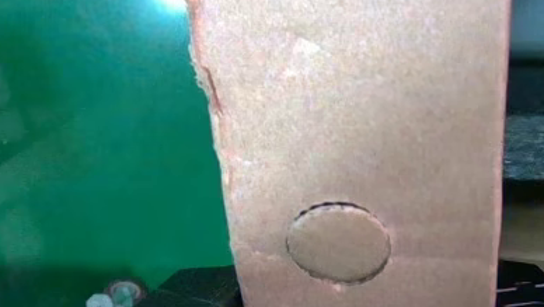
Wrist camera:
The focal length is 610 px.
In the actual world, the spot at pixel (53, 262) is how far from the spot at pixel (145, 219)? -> Around 36 cm.
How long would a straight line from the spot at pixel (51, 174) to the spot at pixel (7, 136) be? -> Around 13 cm.
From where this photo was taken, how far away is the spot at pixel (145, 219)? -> Around 144 cm.
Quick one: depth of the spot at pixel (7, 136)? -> Around 147 cm.
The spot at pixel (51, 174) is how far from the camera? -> Around 148 cm.
